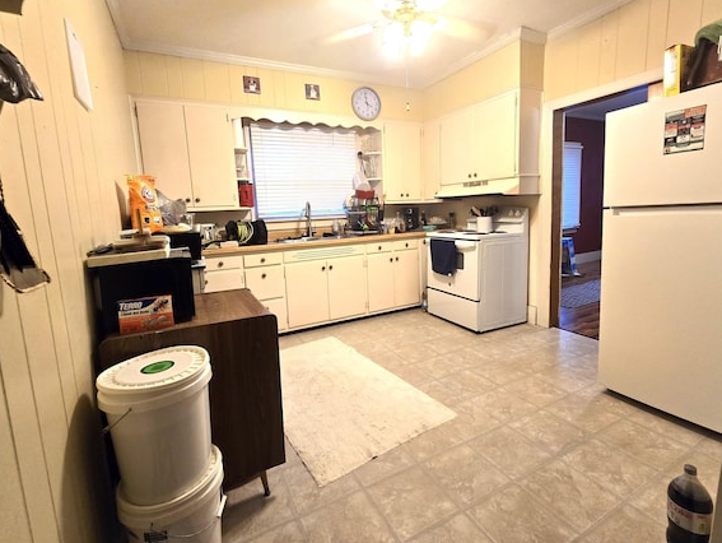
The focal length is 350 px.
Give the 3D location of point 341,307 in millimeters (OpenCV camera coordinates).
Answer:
(-198, 368, 3664)

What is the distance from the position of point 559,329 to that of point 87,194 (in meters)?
3.60

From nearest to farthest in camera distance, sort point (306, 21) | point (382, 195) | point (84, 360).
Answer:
point (84, 360) < point (306, 21) < point (382, 195)

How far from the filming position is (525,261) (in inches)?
135

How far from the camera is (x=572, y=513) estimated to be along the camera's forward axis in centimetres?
139

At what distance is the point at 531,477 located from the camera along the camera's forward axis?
61.8 inches

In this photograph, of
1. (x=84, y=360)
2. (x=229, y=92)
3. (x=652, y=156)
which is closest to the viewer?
(x=84, y=360)

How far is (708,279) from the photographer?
168 cm

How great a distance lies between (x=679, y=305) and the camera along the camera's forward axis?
1.80 m

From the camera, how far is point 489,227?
3.48 m

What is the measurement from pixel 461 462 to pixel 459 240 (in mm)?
2084

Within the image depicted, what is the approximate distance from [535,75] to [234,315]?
3245mm

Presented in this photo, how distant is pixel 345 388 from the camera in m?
2.41

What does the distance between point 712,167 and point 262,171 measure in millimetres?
3458

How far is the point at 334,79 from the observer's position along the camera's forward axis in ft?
12.2

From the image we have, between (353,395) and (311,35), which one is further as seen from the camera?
(311,35)

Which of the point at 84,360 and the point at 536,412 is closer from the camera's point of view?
the point at 84,360

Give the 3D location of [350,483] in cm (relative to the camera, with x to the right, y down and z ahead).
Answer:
(-5, 93, 160)

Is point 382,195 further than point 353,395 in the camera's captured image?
Yes

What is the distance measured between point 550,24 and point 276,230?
3.13 metres

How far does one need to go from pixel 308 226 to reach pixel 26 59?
308cm

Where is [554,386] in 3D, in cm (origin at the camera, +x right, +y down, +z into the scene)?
(125, 74, 231)

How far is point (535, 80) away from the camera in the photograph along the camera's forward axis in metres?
3.07
